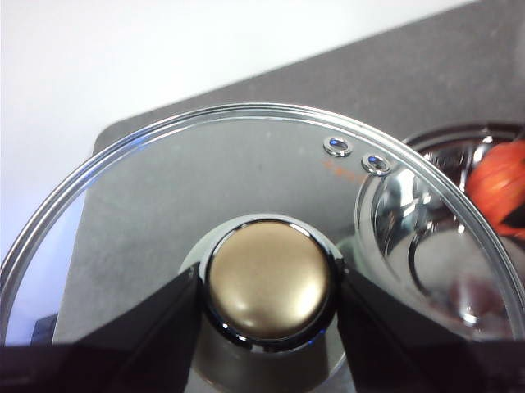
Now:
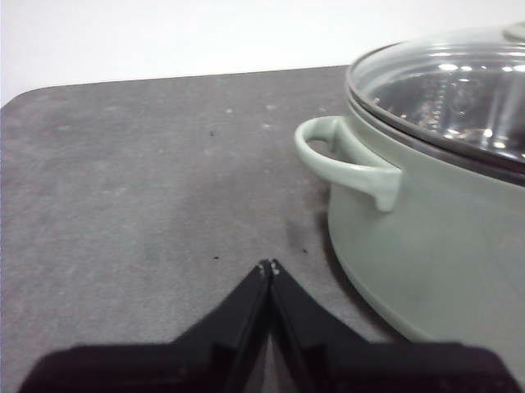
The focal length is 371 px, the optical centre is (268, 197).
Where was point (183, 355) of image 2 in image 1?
on the gripper
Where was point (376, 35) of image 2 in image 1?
[390, 10]
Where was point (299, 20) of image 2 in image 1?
[313, 18]
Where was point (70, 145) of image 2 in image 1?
[161, 196]
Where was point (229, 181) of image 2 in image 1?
hidden
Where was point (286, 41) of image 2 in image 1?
[305, 38]
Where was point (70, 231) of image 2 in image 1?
hidden
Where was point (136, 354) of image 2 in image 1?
on the gripper
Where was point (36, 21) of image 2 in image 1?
[95, 78]
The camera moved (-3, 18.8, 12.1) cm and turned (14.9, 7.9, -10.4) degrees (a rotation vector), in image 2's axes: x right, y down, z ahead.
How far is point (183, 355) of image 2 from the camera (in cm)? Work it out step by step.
Same point in image 1: it moves with the camera, so can't triangulate
Estimated depth ≈ 5.5 cm
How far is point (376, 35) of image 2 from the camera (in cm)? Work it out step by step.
Same point in image 1: (390, 10)
Lens distortion: small
With the camera's turn undone = (390, 10) rotated by (-14.9, -7.9, 10.4) degrees = (348, 140)
Disparity in y = 140 - 35 = 105 px
Pixels from centre = 140 - 197 = -57 px
Depth = (focal length * move down - pixels from centre * move ahead) / disparity = (371 * 18.8 - (-57) * 12.1) / 105 = (6974.8 - (-689.7)) / 105 = 7664.5 / 105 = 73.0 cm
